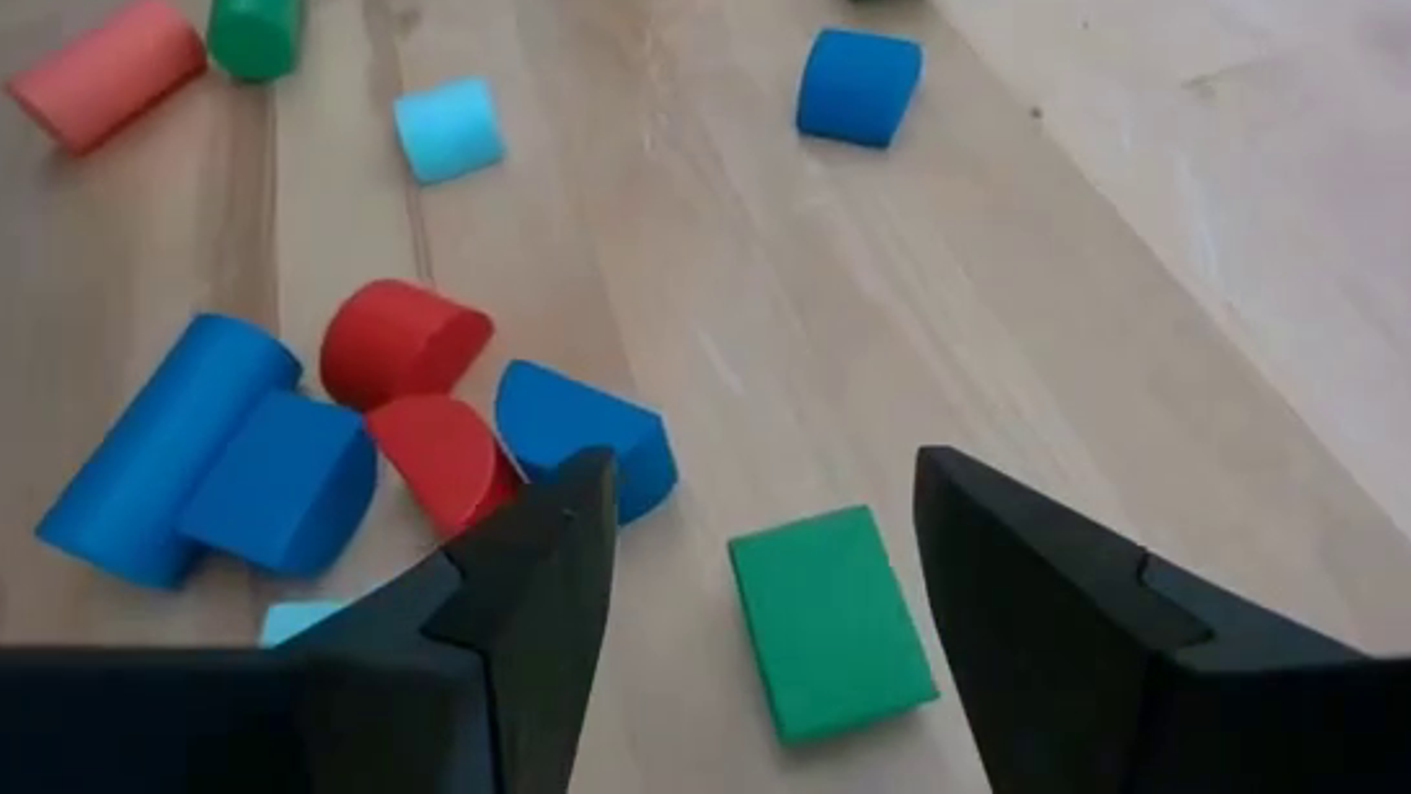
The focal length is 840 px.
<question>Pushing the red cylinder near 102,73 in a straight line until it touches the green block near 830,622: which way does the red cylinder near 102,73 travel in the camera's view, right or left?</question>
<answer>right</answer>
<question>If a visual-servo error is the red cylinder near 102,73's pixel position minus the green block near 830,622's, does the x part of that error point left or right?</question>
<answer>left</answer>
<question>If the camera were focused on the red cylinder near 102,73, would switching to the green block near 830,622 mean focusing farther away?</question>
<answer>no</answer>
<question>Is it correct to say that the red cylinder near 102,73 sits nearer to the camera than the green block near 830,622?</question>
<answer>no</answer>
<question>Which of the green block near 830,622 or the red cylinder near 102,73 leaves more empty space between itself and the top of the image?</question>
<answer>the green block</answer>
